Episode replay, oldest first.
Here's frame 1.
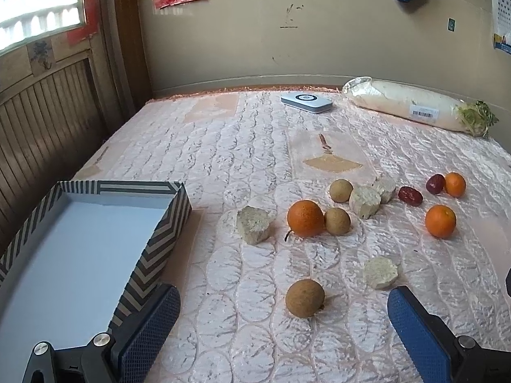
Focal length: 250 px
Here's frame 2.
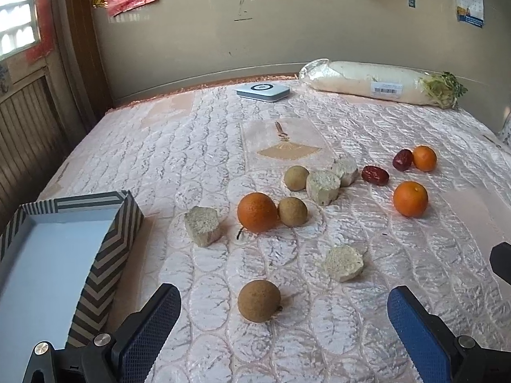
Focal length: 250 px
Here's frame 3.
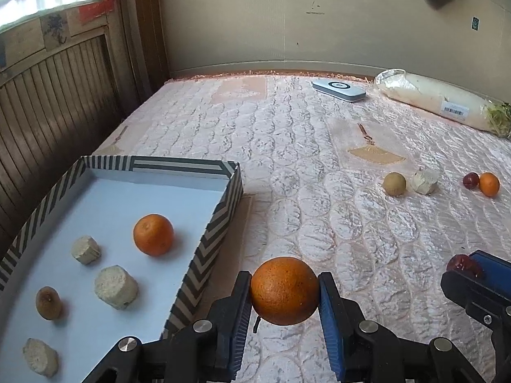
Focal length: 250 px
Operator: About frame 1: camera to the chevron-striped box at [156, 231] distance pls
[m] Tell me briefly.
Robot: The chevron-striped box at [156, 231] is at a depth of 0.180 m.
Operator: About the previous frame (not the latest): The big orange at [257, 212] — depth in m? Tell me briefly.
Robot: Looking through the camera, the big orange at [257, 212] is about 0.191 m away.
